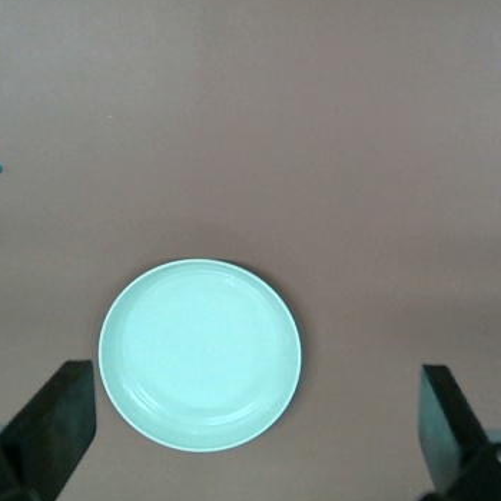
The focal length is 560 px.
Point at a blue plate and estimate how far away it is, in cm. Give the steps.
Location: (201, 345)
Opposite edges: (99, 355), (299, 355)
Size in the image = 299 − 99 = 200 px
Physical size ≈ 19.7 cm
Distance from the camera = focal length × physical size ÷ size in the image = 560 × 19.7 ÷ 200 = 55.2 cm
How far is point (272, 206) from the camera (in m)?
0.547
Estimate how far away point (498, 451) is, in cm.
10.6
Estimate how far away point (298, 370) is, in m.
0.540
